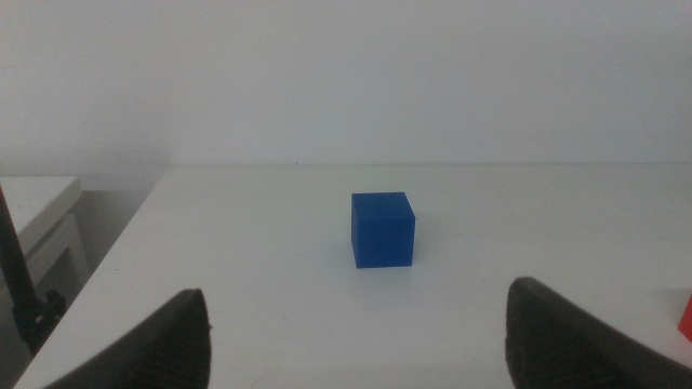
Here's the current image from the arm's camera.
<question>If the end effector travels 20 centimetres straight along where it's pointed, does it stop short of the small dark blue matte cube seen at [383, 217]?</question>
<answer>Yes</answer>
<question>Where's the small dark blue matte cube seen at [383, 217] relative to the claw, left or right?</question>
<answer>right</answer>
